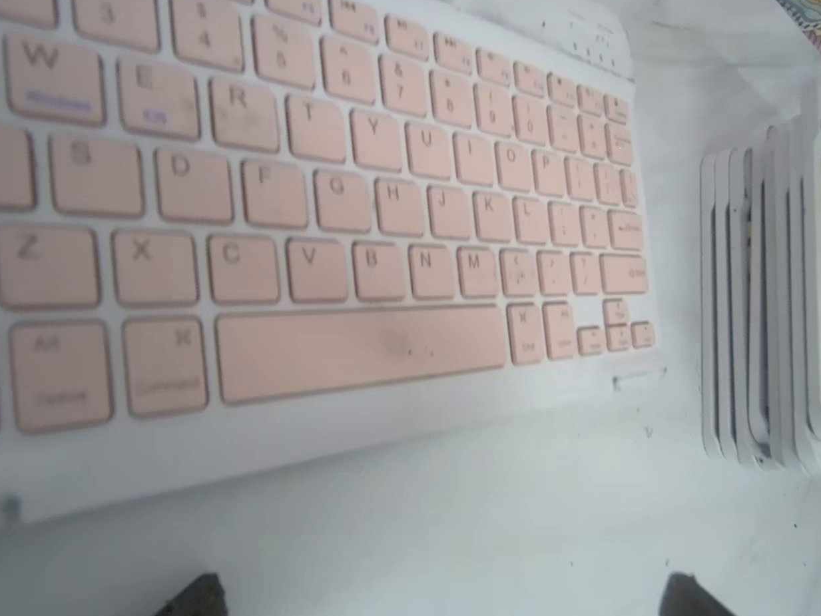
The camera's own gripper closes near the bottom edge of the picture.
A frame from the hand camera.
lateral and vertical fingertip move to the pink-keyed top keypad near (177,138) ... left: 2 inches and up: 3 inches
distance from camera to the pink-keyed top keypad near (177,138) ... 4 inches
